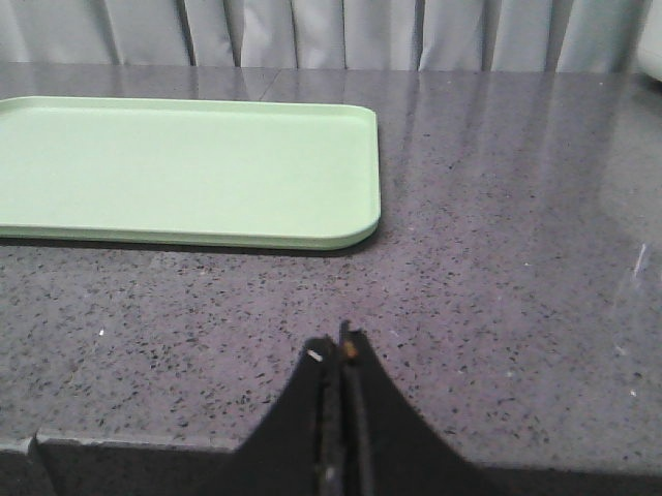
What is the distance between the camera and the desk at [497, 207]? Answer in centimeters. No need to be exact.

34 centimeters from the camera.

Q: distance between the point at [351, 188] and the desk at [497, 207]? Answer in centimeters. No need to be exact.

Roughly 10 centimeters in a straight line.

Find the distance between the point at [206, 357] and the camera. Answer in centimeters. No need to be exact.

The depth is 22 centimeters.

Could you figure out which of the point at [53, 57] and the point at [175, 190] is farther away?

It's the point at [53, 57].

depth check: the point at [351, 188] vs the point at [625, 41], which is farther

The more distant is the point at [625, 41].

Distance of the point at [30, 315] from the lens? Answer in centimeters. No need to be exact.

The depth is 24 centimeters.

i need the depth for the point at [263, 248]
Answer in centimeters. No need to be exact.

Maybe 30 centimeters.

